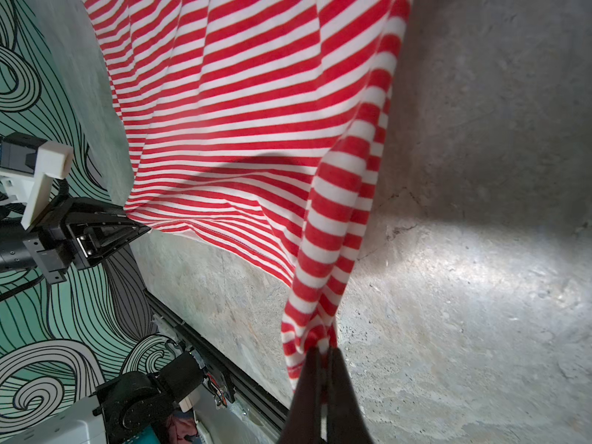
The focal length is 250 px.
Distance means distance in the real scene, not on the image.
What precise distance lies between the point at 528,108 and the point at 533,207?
3.3 cm

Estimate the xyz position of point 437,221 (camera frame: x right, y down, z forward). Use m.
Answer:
(0.067, 0.000, 0.111)

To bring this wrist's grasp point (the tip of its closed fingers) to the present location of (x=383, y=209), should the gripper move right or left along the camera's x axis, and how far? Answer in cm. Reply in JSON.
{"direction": "right", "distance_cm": 3.8}

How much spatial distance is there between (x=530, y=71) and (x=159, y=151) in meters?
0.284

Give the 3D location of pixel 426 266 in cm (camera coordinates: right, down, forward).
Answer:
(6.7, 2.1, 12.2)

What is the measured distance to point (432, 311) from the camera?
5.05 inches

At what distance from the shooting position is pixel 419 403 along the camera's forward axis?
0.157m

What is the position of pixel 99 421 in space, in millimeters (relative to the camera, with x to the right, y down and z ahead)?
(-265, 254, 376)

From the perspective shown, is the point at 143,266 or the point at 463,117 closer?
the point at 463,117

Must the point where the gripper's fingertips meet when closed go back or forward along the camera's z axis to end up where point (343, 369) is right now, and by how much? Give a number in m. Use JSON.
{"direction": "back", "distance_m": 0.018}

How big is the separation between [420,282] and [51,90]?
0.760 meters

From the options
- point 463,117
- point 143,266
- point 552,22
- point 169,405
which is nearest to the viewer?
point 552,22

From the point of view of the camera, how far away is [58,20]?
41.1 centimetres

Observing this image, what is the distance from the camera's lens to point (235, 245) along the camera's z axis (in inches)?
9.02

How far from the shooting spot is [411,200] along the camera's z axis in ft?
0.382

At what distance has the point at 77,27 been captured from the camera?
1.201 ft

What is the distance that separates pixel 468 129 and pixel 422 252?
0.188 ft

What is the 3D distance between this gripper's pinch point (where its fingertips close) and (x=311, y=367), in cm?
1.6

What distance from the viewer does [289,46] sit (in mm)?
127

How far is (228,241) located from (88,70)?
0.363 m

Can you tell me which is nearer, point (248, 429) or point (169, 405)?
point (169, 405)

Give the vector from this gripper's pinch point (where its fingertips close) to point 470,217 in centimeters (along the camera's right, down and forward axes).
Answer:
(6.6, -5.1, 0.6)

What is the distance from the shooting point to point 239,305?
308mm

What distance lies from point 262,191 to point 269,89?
0.187 ft

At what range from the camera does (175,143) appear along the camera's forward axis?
23.9cm

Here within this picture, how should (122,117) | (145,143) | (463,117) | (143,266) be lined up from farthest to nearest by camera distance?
(143,266), (122,117), (145,143), (463,117)

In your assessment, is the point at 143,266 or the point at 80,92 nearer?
the point at 80,92
